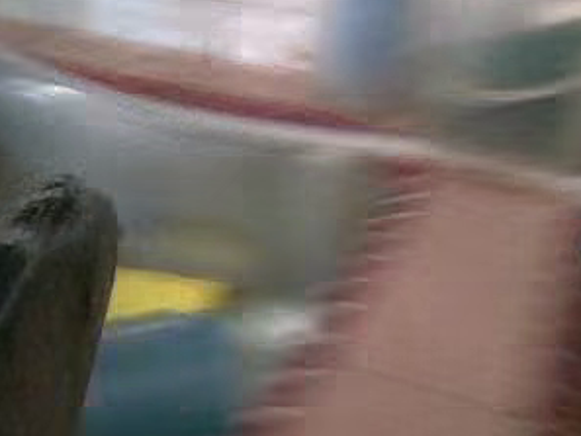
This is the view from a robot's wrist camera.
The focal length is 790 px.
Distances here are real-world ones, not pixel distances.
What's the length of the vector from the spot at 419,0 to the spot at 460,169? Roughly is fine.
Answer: ~3 inches
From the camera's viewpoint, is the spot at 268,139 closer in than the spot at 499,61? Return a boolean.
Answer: false
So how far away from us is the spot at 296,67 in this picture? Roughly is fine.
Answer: Its depth is about 20 inches.
